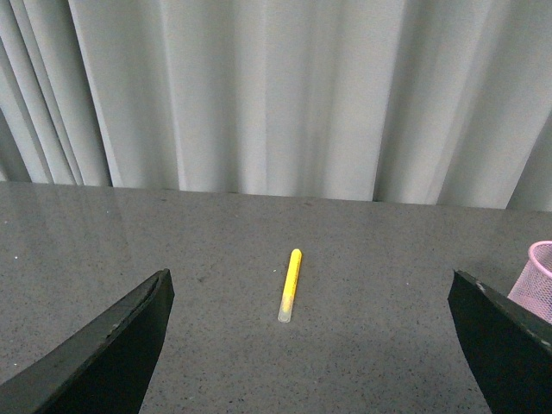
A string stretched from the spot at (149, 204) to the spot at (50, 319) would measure 11in.
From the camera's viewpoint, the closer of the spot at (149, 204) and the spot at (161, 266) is the spot at (161, 266).
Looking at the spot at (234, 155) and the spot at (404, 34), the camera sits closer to the spot at (404, 34).
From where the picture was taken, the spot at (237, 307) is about 17in away.
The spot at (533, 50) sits 21in from the camera.
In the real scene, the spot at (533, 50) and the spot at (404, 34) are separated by 8in, point to point.
